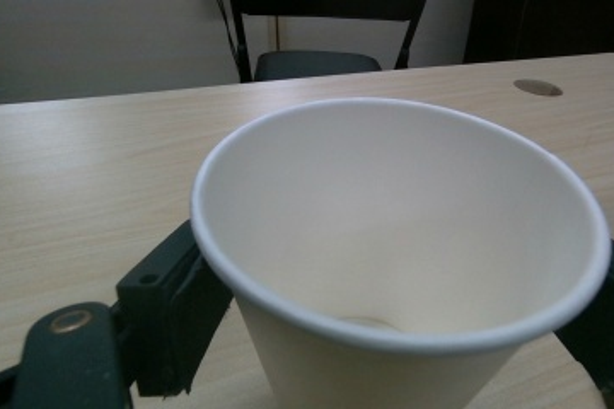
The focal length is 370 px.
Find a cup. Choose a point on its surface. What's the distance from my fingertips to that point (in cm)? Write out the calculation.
Where the fingertips would meet: pixel (371, 229), depth ≈ 11.4 cm
Cup: pixel (403, 239), depth ≈ 10.6 cm
Ahead = object depth - fingertip depth = 10.6 - 11.4 = -0.8 cm
Right of the fingertips ≈ 0.9 cm
Down from the fingertips ≈ 0.2 cm
Straight-line distance = √(ahead² + right² + down²) = √((-0.8)² + 0.9² + 0.2²) = 1.2 cm
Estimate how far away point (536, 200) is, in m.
0.077
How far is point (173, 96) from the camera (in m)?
0.322
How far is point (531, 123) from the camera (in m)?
0.317
